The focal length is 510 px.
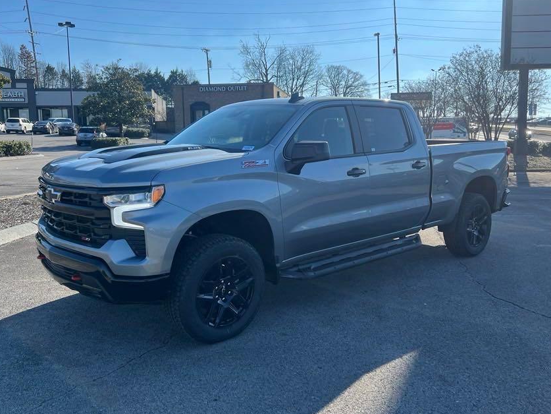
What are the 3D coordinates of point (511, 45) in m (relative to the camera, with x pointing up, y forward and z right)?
(6.16, 19.41, 9.04)

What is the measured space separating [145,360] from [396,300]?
255 centimetres

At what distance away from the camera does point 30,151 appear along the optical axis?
2722 centimetres

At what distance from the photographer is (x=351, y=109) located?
17.4 feet

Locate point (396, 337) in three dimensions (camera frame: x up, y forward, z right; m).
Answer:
(-1.08, 4.29, 1.01)

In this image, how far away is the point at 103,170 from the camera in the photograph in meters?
3.81

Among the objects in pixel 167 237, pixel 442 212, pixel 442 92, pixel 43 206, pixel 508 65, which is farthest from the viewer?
pixel 442 92

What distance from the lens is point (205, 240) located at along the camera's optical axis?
4.01m

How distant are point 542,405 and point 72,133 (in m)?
54.9

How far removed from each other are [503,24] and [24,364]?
2068 cm

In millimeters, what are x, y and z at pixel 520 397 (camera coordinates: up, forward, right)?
(-1243, 3375, 1604)

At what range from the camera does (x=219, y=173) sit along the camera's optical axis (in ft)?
13.1

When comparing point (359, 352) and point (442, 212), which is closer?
point (359, 352)

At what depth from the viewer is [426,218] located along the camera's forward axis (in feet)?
19.9

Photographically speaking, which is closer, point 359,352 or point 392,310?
point 359,352

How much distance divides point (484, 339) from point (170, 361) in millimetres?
2549

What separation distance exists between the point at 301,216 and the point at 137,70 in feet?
149

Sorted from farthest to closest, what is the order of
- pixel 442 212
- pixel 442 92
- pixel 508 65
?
pixel 442 92 > pixel 508 65 > pixel 442 212

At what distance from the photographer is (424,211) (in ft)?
19.5

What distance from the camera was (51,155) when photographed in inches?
1115

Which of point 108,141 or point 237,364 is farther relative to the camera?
point 108,141

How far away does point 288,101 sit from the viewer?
5.20 m

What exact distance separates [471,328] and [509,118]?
24.1m
